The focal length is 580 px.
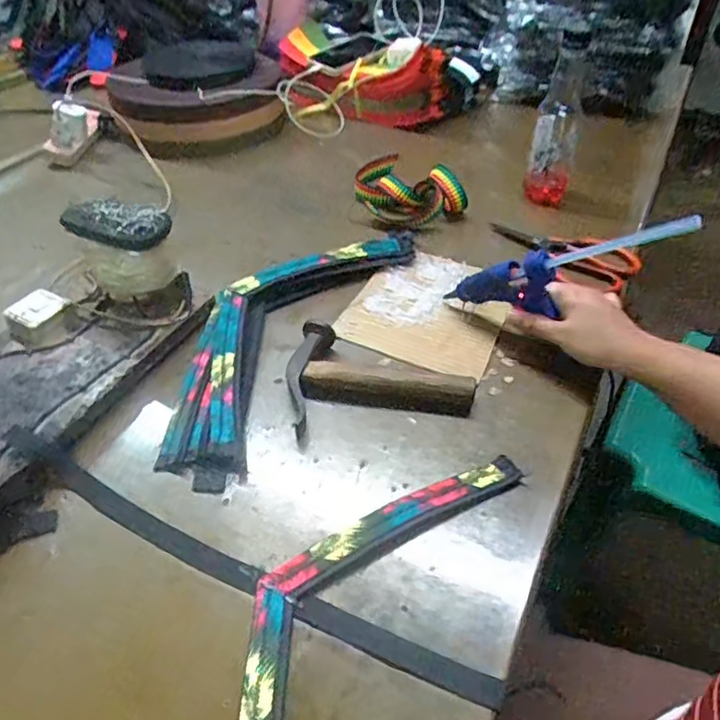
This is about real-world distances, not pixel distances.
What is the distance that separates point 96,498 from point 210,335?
0.601ft

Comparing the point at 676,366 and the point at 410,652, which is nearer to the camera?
the point at 410,652

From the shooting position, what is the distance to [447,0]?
952mm

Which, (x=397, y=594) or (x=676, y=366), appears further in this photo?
(x=676, y=366)

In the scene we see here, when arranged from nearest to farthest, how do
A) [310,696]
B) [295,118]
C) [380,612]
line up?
[310,696], [380,612], [295,118]

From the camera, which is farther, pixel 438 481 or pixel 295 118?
pixel 295 118

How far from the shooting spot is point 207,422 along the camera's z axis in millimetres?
491

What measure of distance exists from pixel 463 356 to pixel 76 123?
66.5 centimetres

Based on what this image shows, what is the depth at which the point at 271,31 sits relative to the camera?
102.4cm

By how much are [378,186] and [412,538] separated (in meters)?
0.480

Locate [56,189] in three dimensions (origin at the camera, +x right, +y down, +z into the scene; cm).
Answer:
(-43.2, -24.3, 82.8)

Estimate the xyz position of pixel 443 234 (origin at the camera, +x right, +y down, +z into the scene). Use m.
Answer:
(0.103, -0.154, 0.713)

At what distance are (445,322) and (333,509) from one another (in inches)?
9.56

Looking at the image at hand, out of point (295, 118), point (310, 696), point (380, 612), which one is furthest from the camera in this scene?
point (295, 118)

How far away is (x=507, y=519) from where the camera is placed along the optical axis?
1.441 feet

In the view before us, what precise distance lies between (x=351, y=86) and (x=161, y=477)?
2.181ft

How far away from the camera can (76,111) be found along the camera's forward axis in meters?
0.825

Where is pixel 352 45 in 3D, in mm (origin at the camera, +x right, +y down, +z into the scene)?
(-13, -544, 1005)

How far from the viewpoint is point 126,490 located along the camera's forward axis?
0.462 meters

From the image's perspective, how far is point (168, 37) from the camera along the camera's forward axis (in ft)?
3.362

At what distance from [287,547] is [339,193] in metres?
0.535

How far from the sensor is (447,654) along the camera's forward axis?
1.226 ft

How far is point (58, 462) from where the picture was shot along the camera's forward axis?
0.457 metres
